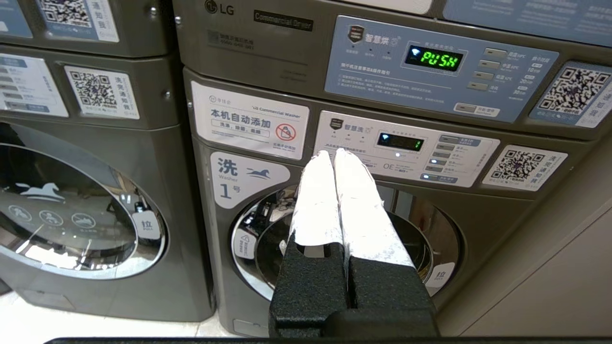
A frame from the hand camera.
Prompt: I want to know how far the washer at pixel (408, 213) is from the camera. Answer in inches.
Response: Maybe 24.2 in.

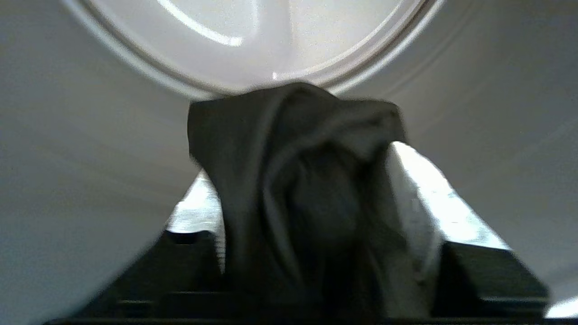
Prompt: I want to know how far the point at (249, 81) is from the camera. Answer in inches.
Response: Maybe 20.9 in.

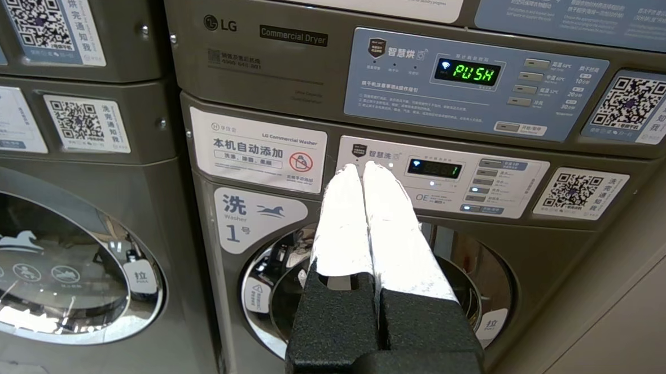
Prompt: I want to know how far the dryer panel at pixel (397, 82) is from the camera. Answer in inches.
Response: Maybe 16.8 in.

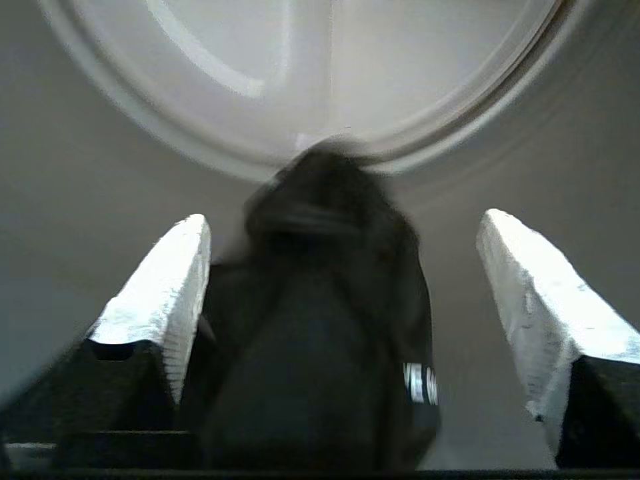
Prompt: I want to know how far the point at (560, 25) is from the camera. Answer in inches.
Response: Maybe 21.0 in.

